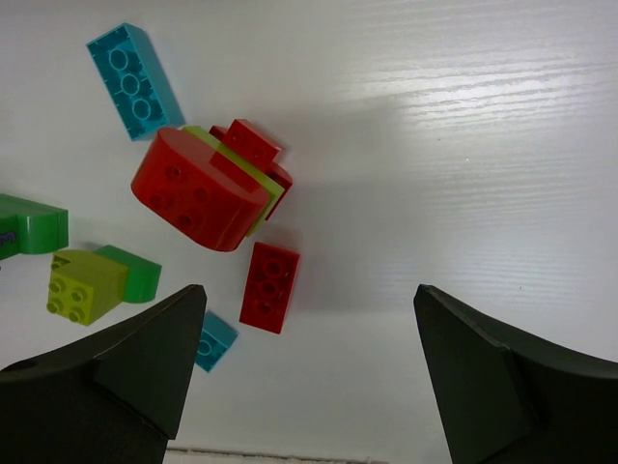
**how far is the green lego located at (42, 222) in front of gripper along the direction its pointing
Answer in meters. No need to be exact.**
0.11 m.

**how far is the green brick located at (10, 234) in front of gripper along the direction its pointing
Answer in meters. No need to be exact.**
0.10 m.

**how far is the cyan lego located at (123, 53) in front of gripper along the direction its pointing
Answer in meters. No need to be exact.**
0.16 m.

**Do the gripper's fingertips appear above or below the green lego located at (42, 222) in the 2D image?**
Below.

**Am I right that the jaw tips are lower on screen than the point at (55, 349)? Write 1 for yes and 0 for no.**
0.

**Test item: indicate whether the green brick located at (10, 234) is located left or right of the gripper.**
Left.

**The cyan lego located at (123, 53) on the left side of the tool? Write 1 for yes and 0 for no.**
1

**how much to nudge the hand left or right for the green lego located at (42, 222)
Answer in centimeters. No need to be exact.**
20 cm left.

